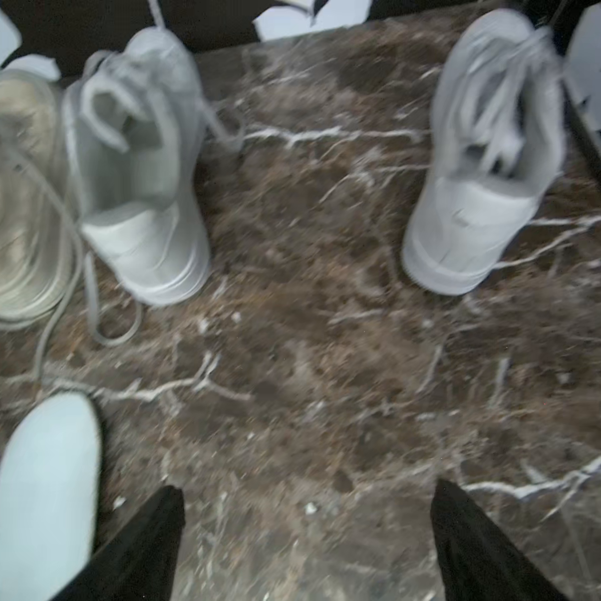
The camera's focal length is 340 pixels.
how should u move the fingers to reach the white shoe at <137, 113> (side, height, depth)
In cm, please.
11.9 left; 9.7 up; 21.0 forward
